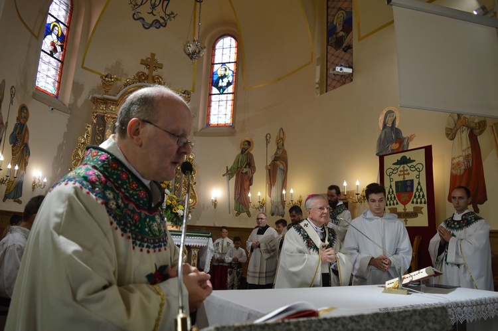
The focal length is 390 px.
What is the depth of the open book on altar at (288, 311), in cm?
110.8
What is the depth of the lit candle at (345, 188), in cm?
766.0
